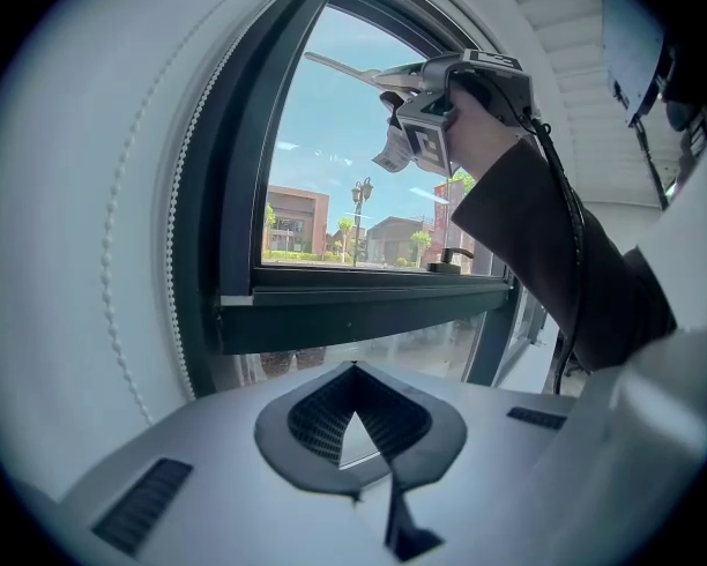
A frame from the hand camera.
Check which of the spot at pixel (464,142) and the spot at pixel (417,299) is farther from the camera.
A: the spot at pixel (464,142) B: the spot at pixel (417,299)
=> B
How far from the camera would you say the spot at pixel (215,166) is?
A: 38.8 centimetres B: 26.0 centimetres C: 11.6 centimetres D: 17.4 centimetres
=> C
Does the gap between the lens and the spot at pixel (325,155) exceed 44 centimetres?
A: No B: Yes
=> A
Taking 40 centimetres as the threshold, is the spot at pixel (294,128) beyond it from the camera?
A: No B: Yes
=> A
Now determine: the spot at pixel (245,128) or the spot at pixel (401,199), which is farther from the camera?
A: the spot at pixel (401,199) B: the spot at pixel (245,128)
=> A
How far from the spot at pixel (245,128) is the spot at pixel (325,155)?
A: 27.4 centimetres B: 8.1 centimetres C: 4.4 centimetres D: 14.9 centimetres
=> D
